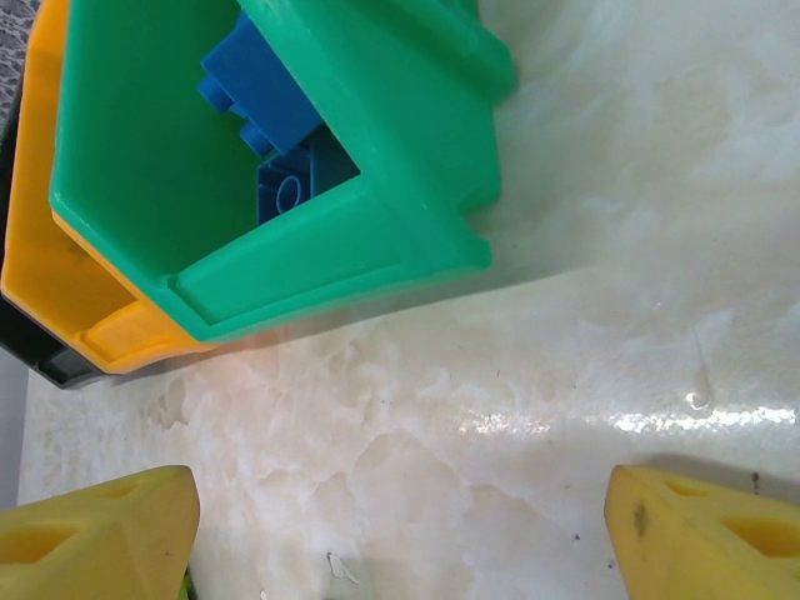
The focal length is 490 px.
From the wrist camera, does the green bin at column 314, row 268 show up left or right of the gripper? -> My answer: left.
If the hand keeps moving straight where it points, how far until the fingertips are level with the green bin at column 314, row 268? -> 5 centimeters more.
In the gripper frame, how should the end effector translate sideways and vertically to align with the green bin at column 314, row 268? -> It's 2 centimeters left and 3 centimeters up.
